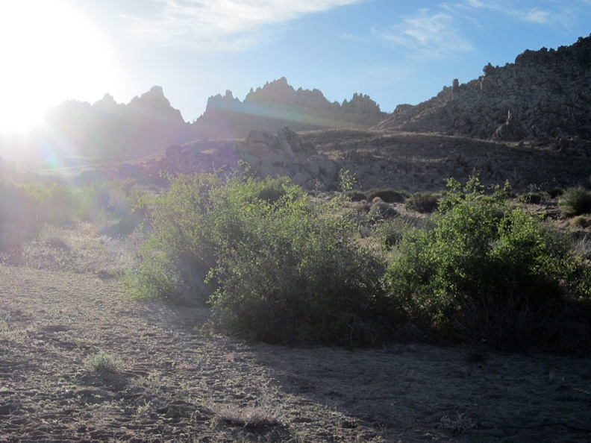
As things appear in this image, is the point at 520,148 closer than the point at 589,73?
Yes

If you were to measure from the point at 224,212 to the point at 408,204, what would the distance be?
18437 millimetres

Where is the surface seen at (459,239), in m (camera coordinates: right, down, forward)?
(2.64, 0.28, 9.60)

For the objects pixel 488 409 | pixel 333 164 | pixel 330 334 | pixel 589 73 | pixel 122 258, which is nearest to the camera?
pixel 488 409

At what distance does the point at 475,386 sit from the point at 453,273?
2.94m

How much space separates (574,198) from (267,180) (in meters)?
13.6

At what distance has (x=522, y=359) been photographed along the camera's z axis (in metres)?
7.96

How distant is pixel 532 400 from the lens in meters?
6.31

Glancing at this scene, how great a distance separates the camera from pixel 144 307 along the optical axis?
11.4m

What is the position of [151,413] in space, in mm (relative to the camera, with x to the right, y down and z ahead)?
(-1387, 1856, 5742)

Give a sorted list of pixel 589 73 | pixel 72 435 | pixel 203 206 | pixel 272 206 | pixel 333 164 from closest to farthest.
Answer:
pixel 72 435
pixel 272 206
pixel 203 206
pixel 333 164
pixel 589 73

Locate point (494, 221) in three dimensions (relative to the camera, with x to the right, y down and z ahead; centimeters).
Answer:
(337, 1, 1006)

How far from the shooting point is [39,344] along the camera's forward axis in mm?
7988

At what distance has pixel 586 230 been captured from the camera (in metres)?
18.5

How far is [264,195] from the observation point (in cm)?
2622

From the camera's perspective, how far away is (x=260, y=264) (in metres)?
9.61

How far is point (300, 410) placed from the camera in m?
6.03

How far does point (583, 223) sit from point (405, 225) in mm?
9542

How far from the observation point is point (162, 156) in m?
67.0

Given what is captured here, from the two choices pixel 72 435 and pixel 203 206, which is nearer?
pixel 72 435

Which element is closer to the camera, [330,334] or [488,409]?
[488,409]

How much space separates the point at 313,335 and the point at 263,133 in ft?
152

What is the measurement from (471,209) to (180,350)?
17.1 ft
